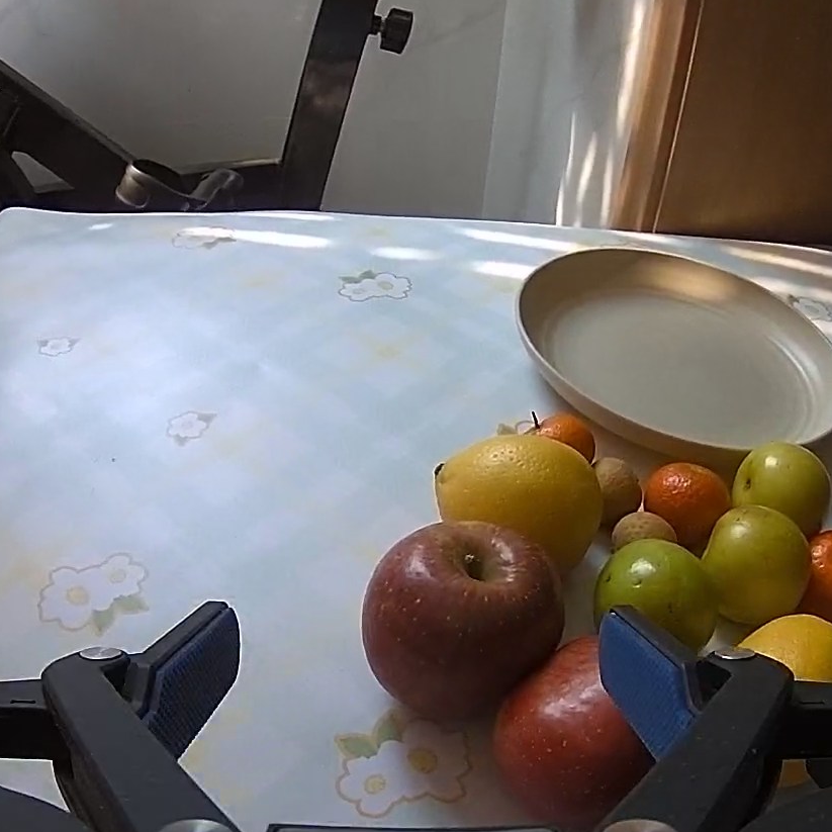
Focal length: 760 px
Toward the red apple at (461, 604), the beige plate at (674, 353) must move in the image in this vertical direction: down.
Horizontal move in the image needed to bring the red apple to the beige plate at (674, 353): right.
To reach the beige plate at (674, 353), the lemon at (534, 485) would have to move horizontally in the image, toward the right.
